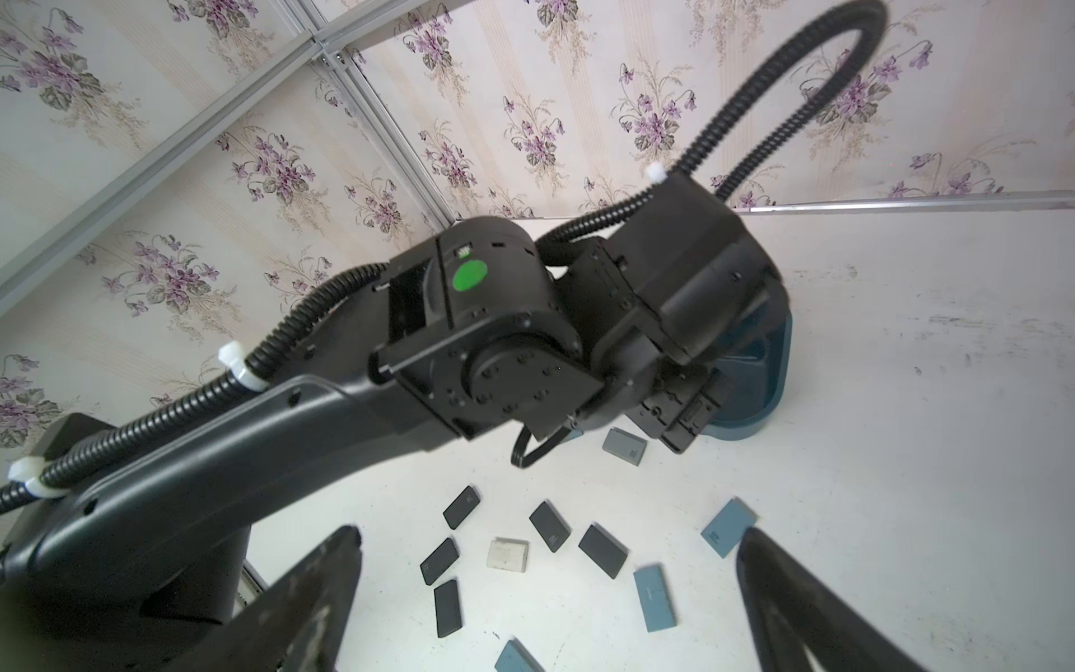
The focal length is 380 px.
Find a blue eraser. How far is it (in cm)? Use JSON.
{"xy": [733, 521], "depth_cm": 35.1}
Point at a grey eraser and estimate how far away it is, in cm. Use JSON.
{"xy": [625, 444], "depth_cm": 43.1}
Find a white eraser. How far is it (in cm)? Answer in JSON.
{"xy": [509, 551], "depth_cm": 41.9}
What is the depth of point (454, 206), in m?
0.896
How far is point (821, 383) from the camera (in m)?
0.394
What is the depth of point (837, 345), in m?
0.409
